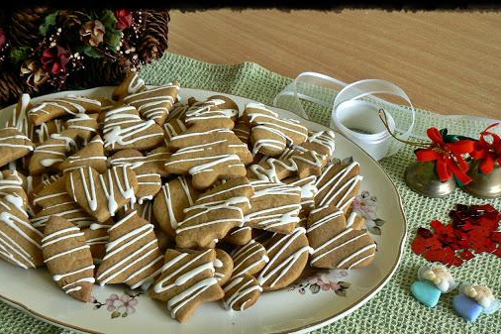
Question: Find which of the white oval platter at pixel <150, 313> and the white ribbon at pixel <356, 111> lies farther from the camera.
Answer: Ranking the white oval platter at pixel <150, 313> and the white ribbon at pixel <356, 111> by depth, the farther comes out as the white ribbon.

